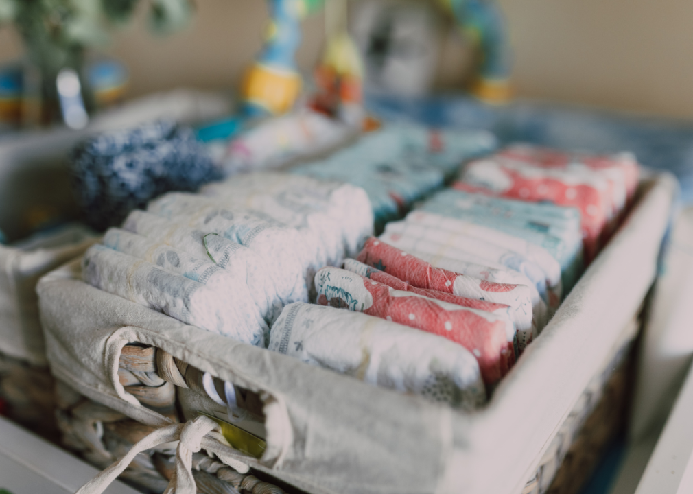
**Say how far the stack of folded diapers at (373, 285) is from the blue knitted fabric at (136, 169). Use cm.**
22.5 centimeters

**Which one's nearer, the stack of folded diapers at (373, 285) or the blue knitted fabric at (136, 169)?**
the stack of folded diapers

